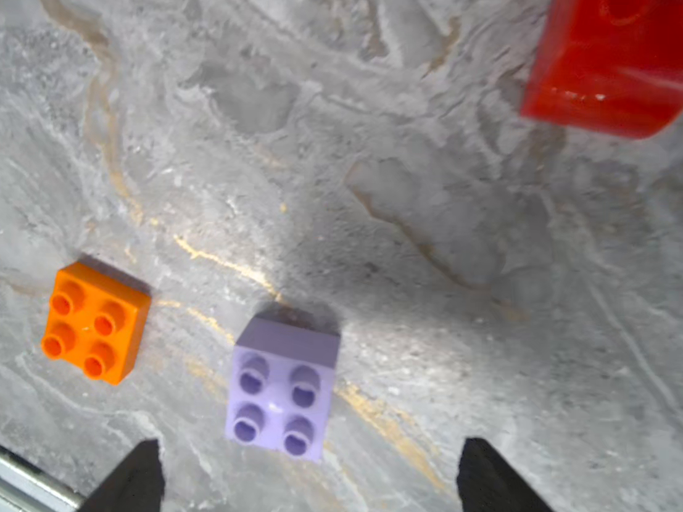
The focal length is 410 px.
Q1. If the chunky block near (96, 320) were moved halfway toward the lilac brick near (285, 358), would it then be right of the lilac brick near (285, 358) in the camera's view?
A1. no

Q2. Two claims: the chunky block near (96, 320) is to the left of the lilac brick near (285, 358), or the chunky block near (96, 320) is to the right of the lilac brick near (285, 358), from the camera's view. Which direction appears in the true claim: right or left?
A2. left

